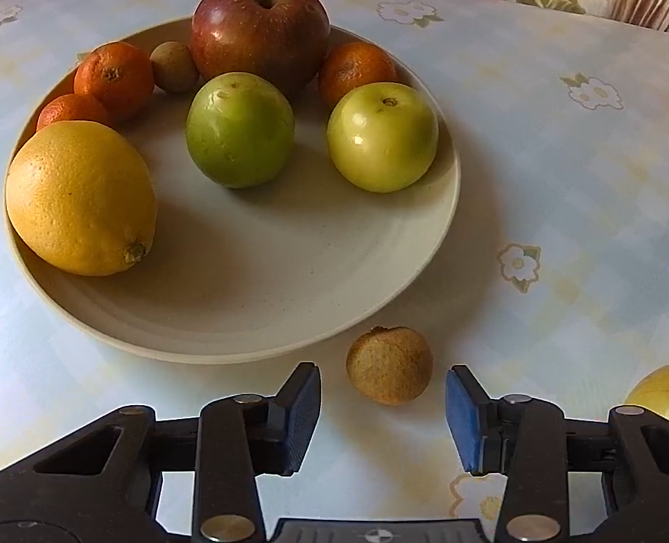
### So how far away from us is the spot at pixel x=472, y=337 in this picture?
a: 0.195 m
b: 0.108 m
a

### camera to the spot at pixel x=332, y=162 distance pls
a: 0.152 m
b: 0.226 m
b

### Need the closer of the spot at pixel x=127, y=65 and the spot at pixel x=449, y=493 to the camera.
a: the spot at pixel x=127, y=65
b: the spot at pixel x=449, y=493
b

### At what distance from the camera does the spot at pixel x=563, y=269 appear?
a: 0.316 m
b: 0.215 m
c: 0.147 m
b

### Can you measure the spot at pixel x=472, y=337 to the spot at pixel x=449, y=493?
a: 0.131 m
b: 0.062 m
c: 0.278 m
b

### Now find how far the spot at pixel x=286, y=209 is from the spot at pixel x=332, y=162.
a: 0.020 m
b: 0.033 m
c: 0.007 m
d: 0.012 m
b

